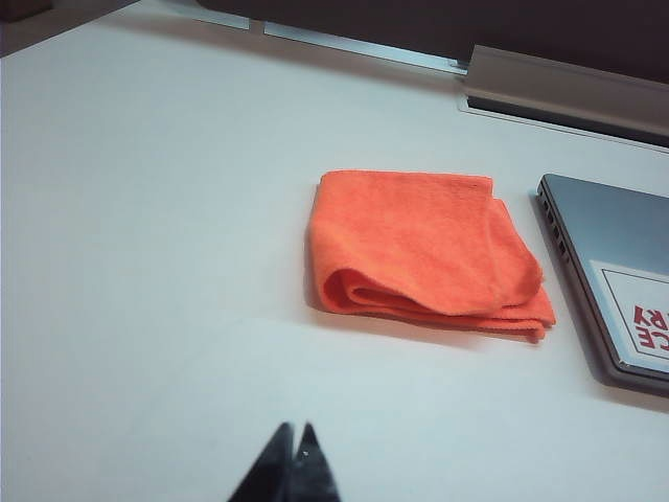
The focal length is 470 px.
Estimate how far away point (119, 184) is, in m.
0.360
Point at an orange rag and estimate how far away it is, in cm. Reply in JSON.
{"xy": [414, 246], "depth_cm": 33.5}
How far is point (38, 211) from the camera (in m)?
0.321
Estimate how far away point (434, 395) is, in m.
0.253
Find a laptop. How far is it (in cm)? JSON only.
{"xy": [609, 230], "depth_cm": 37.6}
